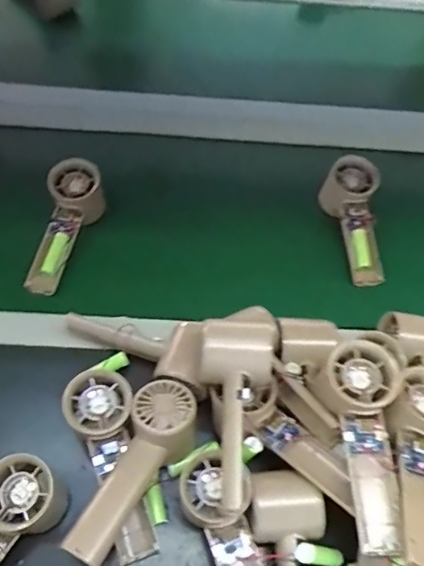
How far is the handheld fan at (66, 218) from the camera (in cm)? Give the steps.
Edges: (81, 158), (51, 296)
True span ≈ 16.5 cm
Span in the image = sqrt((81 - 51)^2 + (296 - 158)^2) = 141 px
Focal length ≈ 490 px
Distance from the camera = focal length * true span / span in the image = 490 * 16.5 / 141 = 57.3 cm
